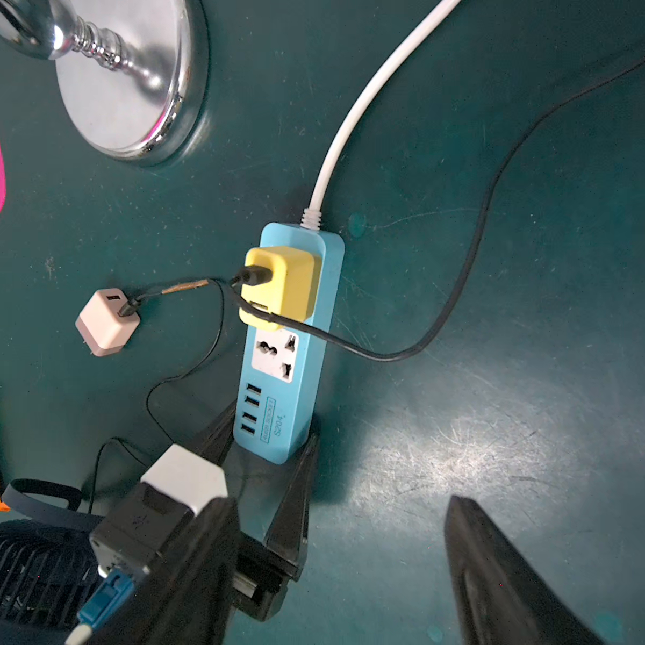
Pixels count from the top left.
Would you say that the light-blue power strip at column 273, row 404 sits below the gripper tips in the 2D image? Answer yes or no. No.
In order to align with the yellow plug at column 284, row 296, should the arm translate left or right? Confirmed: left.
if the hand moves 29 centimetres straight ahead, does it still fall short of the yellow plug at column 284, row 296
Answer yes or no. no
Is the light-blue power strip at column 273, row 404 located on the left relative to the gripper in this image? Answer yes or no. yes
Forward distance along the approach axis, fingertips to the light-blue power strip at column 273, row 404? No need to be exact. Estimated 14 centimetres.
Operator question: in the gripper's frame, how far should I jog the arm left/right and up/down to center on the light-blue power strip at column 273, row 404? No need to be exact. You'd move 4 centimetres to the left and 8 centimetres down.
